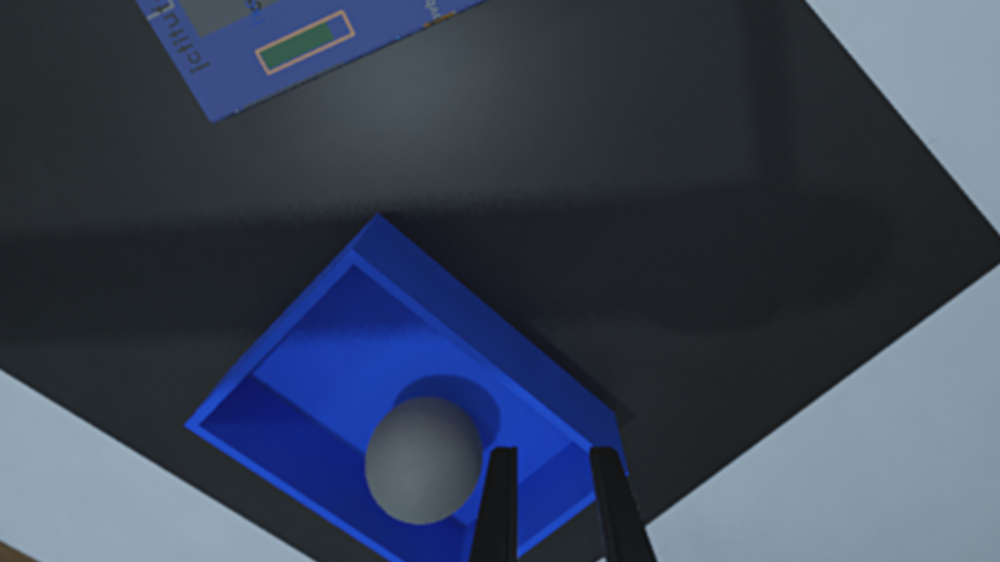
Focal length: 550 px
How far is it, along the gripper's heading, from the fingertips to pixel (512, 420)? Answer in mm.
~114 mm
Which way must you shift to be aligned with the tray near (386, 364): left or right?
Left
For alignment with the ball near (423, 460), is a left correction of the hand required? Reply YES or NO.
YES
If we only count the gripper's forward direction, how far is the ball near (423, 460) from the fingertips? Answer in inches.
~2.5 in
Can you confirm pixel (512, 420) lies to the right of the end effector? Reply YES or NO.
NO
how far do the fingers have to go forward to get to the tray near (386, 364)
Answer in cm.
~11.3 cm
